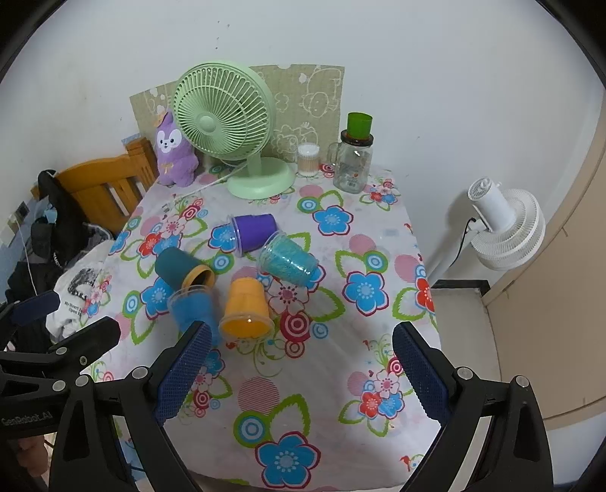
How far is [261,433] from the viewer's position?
0.247m

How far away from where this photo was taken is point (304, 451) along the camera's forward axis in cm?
23.2

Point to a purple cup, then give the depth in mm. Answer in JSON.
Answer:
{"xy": [253, 232], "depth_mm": 391}

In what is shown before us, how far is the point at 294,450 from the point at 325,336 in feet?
0.586

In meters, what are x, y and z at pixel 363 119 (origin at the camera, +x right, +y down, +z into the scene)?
(0.125, -0.282, 0.399)

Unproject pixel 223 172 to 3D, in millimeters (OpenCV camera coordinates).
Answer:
(-220, -247, 605)

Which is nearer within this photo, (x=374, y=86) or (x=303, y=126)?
(x=374, y=86)

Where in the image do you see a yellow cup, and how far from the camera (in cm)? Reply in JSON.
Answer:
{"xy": [246, 307], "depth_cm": 29.2}

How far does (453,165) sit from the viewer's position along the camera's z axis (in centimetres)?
57.2

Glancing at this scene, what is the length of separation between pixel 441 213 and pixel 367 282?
568 mm

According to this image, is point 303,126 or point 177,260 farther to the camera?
point 303,126

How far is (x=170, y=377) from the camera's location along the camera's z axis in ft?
0.224

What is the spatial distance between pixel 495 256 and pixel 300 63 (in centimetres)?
71.9

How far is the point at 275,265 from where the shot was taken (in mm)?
355

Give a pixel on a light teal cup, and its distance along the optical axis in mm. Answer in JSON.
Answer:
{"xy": [289, 258], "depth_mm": 354}

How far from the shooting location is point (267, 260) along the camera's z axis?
354 mm

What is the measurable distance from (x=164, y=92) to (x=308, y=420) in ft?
2.592

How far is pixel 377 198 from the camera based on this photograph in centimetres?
52.6

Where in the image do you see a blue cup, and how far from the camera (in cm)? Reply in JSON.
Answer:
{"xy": [189, 309], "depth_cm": 29.2}

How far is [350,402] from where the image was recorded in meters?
0.274
